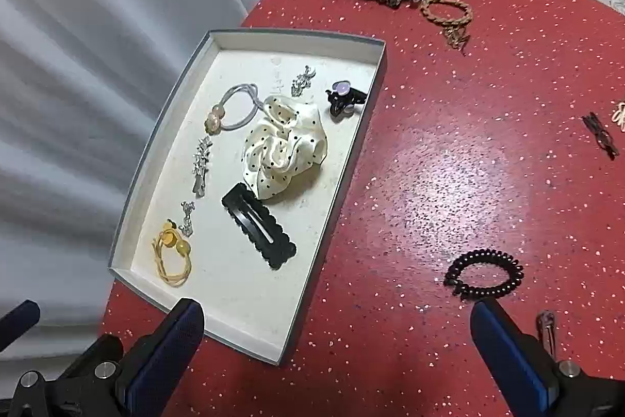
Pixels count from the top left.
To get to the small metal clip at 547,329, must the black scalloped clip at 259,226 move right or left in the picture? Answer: right
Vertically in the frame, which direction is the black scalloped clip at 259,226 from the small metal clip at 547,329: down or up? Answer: up
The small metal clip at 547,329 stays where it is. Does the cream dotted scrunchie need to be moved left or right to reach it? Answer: right
